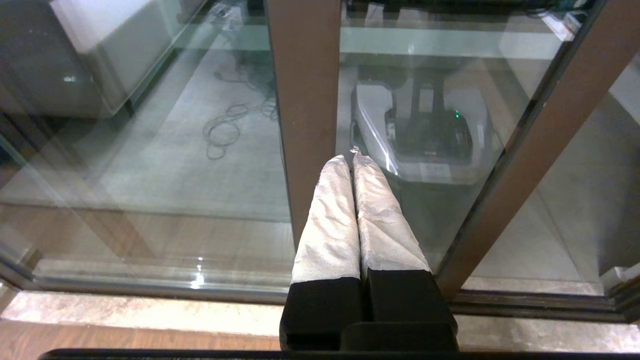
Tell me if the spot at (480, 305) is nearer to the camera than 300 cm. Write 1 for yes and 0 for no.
1

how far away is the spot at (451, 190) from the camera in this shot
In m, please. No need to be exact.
0.65 m

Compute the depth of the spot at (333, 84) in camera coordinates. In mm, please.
400 mm

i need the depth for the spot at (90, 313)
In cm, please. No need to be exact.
112 cm

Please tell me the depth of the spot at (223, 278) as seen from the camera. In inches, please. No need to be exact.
42 in

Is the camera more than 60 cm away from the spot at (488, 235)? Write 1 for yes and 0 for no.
1

